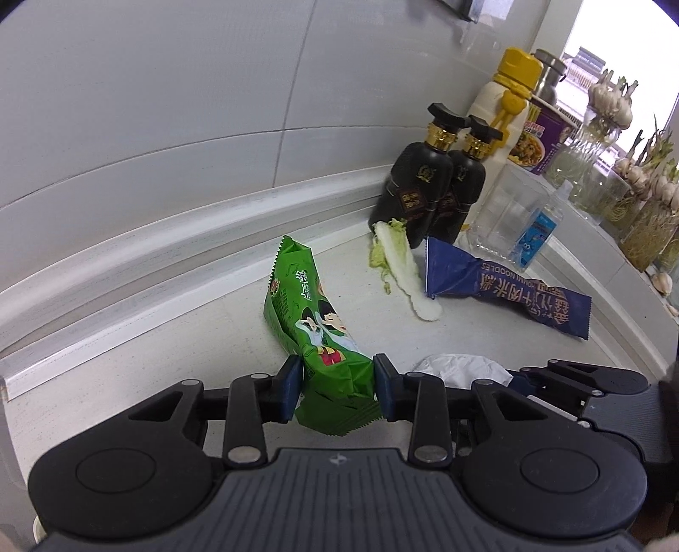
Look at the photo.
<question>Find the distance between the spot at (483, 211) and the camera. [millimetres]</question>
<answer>Roughly 368 millimetres.</answer>
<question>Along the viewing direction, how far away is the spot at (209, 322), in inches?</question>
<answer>Somewhere near 8.0 inches.</answer>
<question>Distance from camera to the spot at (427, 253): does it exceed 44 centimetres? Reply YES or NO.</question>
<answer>NO</answer>
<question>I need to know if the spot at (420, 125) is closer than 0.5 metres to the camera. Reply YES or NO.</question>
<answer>YES</answer>
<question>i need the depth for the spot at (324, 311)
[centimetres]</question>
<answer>16.0 centimetres, roughly.</answer>
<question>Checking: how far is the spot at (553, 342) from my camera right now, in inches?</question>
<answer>Somewhere near 11.7 inches.</answer>
